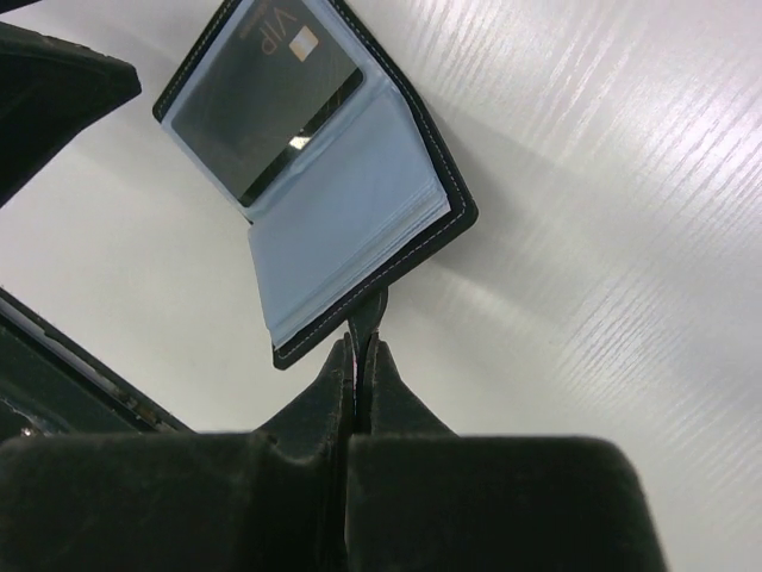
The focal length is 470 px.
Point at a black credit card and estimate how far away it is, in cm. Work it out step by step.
Position in the image: (281, 76)
Opposite edges: (217, 53), (310, 137)
Size in the image = √((310 − 217)² + (137 − 53)²) = 125 px
Physical size ≈ 5.5 cm
Distance from the camera = focal length × physical size / size in the image = 470 × 5.5 / 125 = 20.7 cm
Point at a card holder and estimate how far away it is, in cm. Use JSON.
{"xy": [361, 205], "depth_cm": 17.4}
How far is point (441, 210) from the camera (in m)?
0.153
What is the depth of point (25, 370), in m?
0.343
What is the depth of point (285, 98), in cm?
19.6
